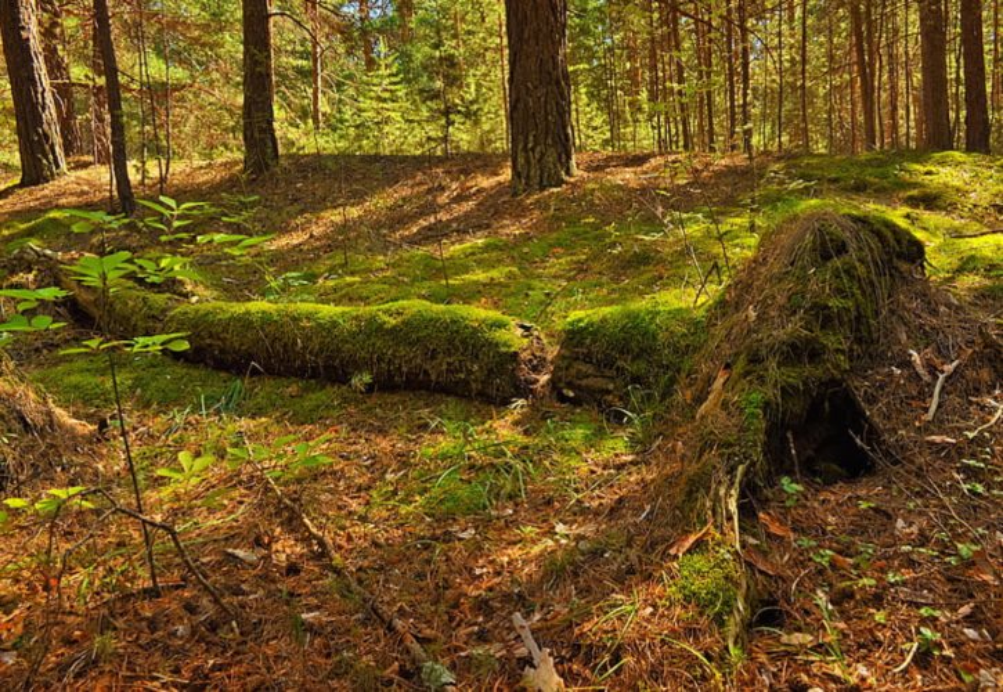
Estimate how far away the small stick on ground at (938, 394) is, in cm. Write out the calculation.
Endpoints: (954, 360), (924, 421)
Actual span: about 32.1 cm
Apparent span = sqrt((954 - 924)^2 + (421 - 360)^2) = 68 px
Focal length: about 570 px
Depth = focal length * actual span / apparent span = 570 * 32.1 / 68 = 269.1 cm
